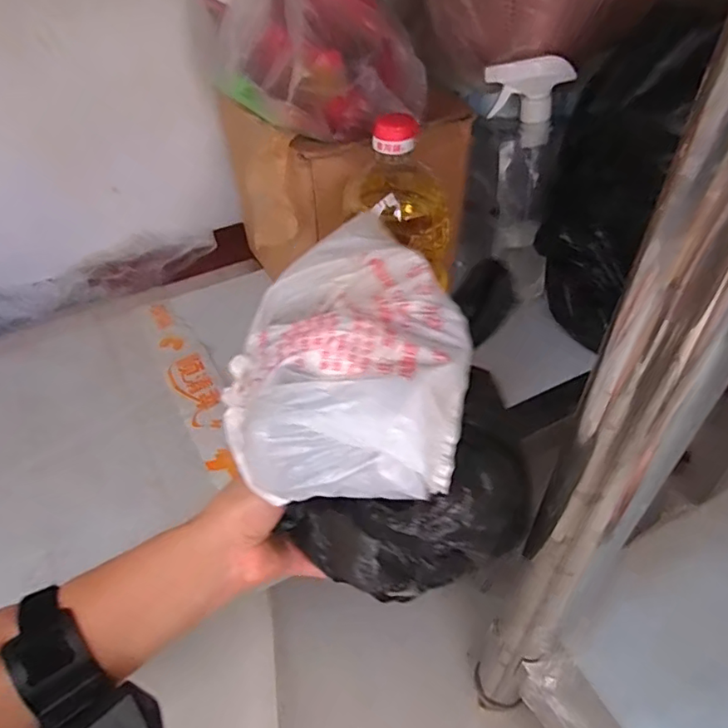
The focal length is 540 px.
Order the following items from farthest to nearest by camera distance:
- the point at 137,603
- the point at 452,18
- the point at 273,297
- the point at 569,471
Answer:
the point at 452,18, the point at 273,297, the point at 137,603, the point at 569,471

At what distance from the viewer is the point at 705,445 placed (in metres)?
0.746

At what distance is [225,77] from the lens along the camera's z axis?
1.589 feet

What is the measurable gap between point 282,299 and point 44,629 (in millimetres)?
237

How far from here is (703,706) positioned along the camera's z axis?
40.7cm

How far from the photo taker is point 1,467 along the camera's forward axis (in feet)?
1.775

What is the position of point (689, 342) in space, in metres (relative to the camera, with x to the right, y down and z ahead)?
(0.115, -0.007, 0.195)

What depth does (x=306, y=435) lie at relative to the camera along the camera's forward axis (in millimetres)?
289

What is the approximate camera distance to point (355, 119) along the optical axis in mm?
524

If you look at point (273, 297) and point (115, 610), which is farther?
point (273, 297)

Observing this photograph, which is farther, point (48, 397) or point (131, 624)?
point (48, 397)

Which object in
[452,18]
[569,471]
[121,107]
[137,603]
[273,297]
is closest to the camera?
[569,471]

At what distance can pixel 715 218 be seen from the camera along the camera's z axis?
16.8 cm

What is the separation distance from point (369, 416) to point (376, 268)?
0.405ft

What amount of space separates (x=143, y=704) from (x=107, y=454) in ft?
1.092

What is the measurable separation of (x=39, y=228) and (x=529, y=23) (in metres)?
0.664

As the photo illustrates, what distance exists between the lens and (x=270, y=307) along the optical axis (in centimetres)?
36.9

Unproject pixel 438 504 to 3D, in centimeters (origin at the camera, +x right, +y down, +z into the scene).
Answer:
(4.2, 8.0, 30.9)

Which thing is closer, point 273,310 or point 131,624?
point 131,624

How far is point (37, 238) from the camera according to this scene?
756mm

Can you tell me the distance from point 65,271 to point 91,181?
0.448ft

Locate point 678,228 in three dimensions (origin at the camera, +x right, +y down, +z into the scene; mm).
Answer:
(100, -43, 177)

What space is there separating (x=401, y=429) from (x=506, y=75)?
0.435m
